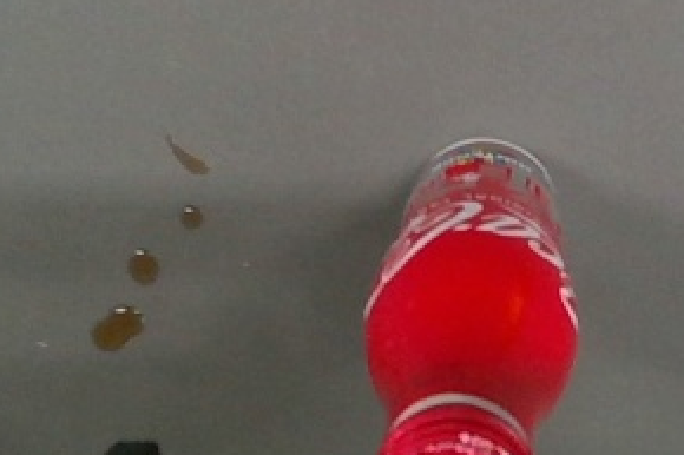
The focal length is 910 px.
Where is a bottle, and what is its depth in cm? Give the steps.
Pixel: (472, 324)
Endpoints: (371, 370), (571, 370)
Span in the image = 571 - 371 = 200 px
Actual span ~ 4.4 cm
Distance = focal length * actual span / span in the image = 910 * 4.4 / 200 = 20.0 cm
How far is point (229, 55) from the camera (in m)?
0.32
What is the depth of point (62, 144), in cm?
32.4
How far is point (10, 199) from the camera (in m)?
0.33
